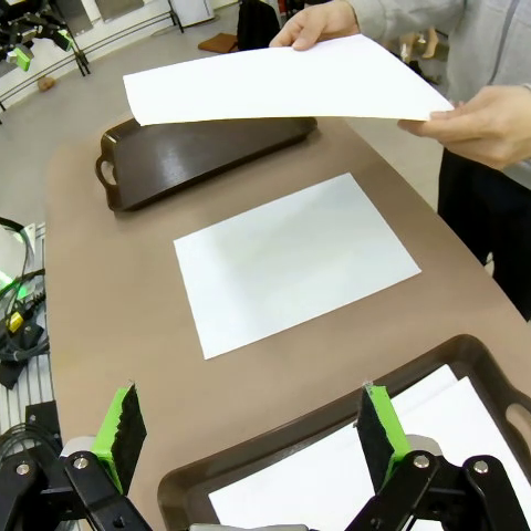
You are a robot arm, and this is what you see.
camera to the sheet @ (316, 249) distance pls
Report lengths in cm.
The distance between the lens and the sheet @ (316, 249) is 53.8 centimetres.
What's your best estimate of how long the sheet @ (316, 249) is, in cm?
The longest side of the sheet @ (316, 249) is approximately 29.4 centimetres.
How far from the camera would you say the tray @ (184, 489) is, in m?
The camera is separated from the tray @ (184, 489) by 0.386 metres.
